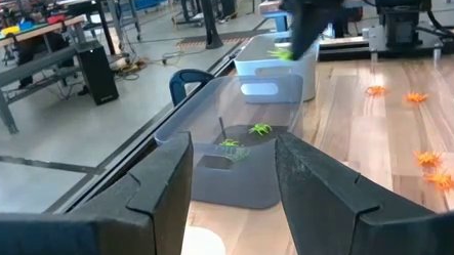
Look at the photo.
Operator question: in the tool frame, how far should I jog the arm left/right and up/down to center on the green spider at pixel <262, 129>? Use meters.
right 0.070 and down 0.162

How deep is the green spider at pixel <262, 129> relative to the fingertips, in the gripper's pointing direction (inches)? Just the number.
13.5

